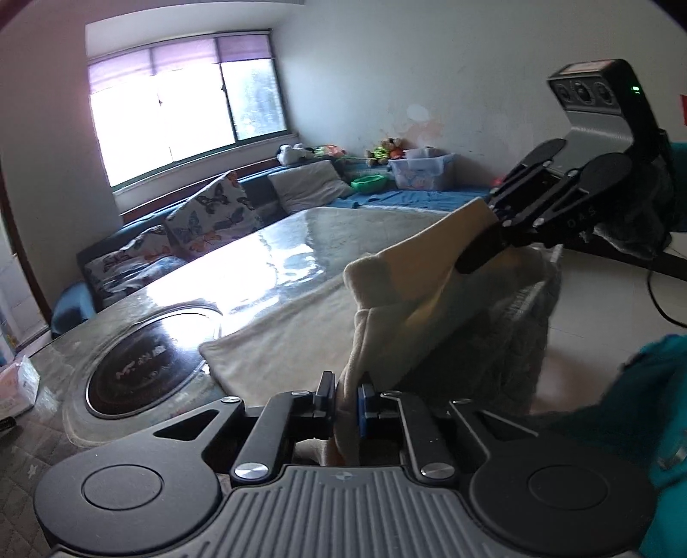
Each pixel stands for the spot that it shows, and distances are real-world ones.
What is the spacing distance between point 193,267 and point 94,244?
5.284 ft

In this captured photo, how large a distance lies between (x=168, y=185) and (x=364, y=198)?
1.768 m

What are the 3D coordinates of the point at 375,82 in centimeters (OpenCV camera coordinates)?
(24.4, -182.0, 217.9)

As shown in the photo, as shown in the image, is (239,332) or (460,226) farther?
(239,332)

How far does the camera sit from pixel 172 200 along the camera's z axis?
2.235m

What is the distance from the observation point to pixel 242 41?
94.76 inches

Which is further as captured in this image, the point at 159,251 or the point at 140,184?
the point at 140,184

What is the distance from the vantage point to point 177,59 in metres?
2.076

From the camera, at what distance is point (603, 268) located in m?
1.612

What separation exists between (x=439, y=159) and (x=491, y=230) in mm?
2072

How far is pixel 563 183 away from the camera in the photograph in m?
0.166

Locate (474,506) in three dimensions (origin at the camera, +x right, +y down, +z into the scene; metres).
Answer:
(0.025, 0.039, 0.049)

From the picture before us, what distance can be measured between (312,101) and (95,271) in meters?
2.530

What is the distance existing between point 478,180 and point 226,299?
2133 mm

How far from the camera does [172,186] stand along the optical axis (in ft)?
8.003

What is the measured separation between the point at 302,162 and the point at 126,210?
5.267 ft

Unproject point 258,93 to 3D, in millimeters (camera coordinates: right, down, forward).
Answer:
(-944, -2258, 2814)

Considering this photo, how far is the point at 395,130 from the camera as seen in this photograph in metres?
2.333

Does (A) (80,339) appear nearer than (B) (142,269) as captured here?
Yes

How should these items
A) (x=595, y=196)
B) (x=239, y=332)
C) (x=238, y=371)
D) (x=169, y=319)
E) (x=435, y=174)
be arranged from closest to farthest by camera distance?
(x=595, y=196), (x=238, y=371), (x=239, y=332), (x=169, y=319), (x=435, y=174)

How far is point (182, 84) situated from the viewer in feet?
7.336

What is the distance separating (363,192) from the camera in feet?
7.729

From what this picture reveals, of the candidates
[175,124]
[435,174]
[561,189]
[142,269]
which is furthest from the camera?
[175,124]
